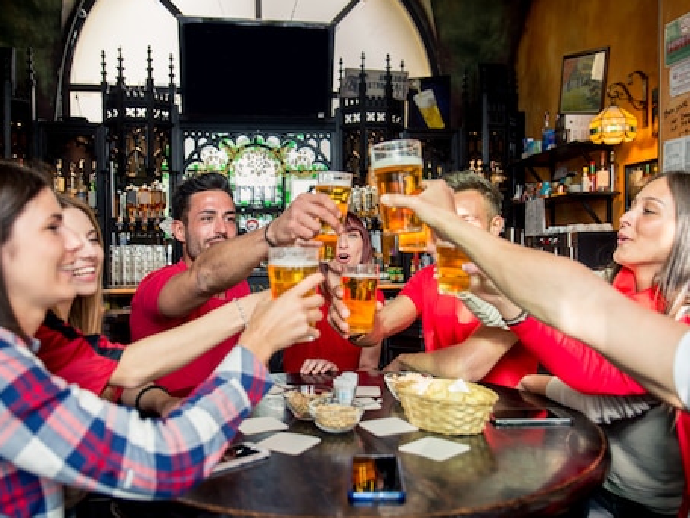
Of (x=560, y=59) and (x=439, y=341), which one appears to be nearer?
(x=439, y=341)

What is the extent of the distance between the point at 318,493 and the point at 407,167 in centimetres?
74

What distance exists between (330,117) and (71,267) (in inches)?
226

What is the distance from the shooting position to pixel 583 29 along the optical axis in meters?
5.91

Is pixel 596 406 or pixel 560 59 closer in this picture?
pixel 596 406

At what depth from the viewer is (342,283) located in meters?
1.63

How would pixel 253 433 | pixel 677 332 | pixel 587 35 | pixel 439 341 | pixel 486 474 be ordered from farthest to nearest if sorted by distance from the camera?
pixel 587 35
pixel 439 341
pixel 253 433
pixel 486 474
pixel 677 332

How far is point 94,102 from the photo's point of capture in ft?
24.6

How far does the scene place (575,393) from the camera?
1.86 meters

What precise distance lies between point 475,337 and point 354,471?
102 centimetres

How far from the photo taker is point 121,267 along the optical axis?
622 centimetres

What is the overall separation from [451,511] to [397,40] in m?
7.52

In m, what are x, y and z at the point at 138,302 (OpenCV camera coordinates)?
(-0.82, 0.17, 2.39)

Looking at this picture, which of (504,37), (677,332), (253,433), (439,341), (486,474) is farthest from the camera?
(504,37)

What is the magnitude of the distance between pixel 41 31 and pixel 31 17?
16 centimetres

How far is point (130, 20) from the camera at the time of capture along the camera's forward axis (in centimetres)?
749

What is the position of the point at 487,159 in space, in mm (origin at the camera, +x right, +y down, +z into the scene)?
(1572, -1091, 6653)

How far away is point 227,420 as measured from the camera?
1.05 meters

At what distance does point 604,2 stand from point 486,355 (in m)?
4.72

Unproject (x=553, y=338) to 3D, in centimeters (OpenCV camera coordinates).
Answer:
(56, 22, 164)

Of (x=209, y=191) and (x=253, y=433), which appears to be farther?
(x=209, y=191)

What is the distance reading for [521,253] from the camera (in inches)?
45.9

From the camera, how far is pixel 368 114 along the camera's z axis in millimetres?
6728
